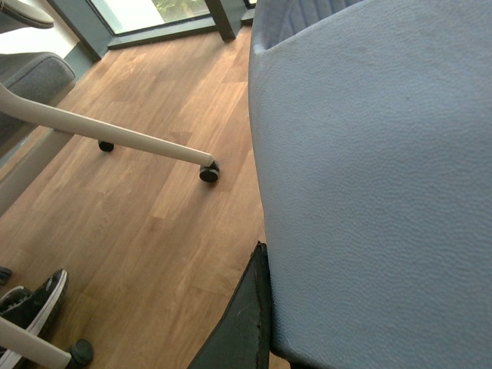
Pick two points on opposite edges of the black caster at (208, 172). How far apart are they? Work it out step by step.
Actual size: about 5.0 cm
Edges: (200, 175), (219, 170)
Apparent size = sqrt((219 - 200)^2 + (175 - 170)^2) = 20 px
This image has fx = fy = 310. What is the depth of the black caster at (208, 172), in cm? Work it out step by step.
Depth = focal length * actual size / apparent size = 310 * 5.0 / 20 = 77.5 cm
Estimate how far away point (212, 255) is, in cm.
67.4
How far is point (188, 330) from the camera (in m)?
0.602
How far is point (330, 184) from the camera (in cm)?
6.4
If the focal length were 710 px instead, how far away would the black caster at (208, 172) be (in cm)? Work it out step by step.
Depth = focal length * actual size / apparent size = 710 * 5.0 / 20 = 177.5 cm
